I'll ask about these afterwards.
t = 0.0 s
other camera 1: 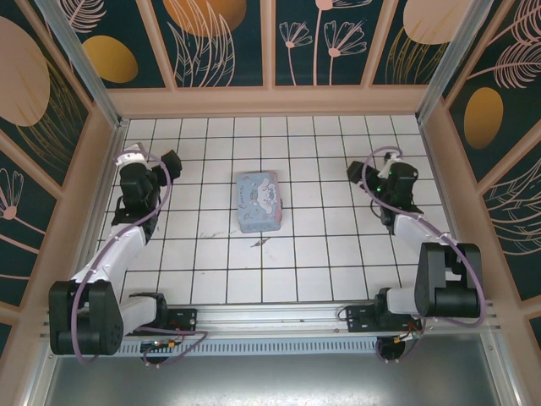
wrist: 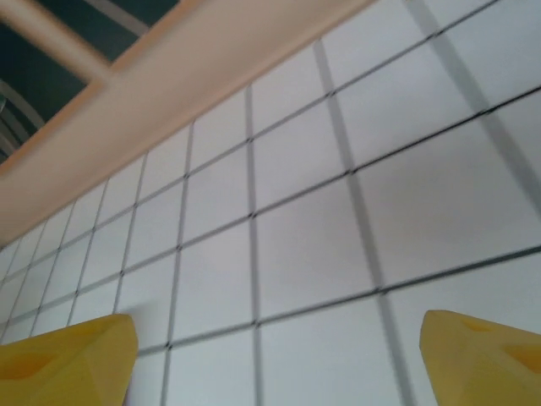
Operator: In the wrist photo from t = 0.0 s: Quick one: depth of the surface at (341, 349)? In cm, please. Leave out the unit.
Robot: 21.2
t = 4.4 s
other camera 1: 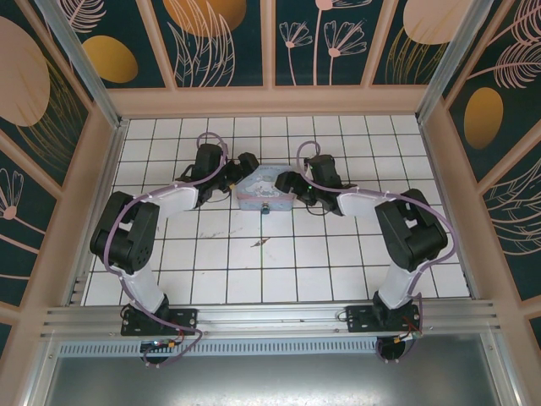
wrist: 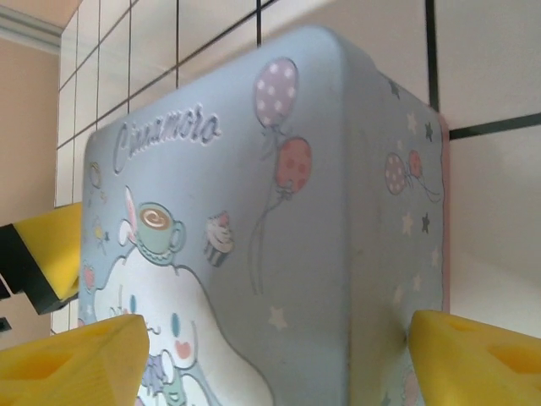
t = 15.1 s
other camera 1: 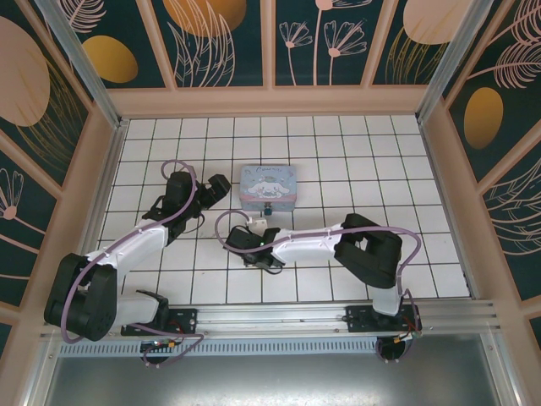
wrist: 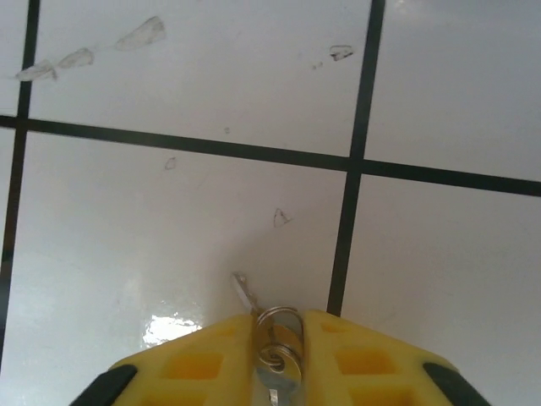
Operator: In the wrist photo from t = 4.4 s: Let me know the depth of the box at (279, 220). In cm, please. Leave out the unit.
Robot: 8.0
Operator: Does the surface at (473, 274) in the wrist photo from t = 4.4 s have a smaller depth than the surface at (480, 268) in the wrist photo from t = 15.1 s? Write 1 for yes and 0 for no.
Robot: 0
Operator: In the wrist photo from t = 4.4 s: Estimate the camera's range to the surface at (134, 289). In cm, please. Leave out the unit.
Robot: 13.6
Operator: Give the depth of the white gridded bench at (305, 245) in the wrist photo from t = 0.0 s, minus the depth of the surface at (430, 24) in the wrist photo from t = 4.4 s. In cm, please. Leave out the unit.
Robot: 13.3
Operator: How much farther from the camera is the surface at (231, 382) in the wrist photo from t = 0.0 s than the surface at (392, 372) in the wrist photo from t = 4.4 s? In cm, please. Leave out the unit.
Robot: 16.4
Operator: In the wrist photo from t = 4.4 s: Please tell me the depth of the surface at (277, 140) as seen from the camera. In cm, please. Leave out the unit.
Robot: 8.1
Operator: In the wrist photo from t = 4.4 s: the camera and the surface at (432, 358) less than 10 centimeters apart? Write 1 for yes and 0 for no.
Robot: 1
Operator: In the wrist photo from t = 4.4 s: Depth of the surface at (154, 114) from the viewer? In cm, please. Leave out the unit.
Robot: 12.9
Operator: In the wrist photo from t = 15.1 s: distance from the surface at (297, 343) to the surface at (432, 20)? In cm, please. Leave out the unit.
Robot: 9.5
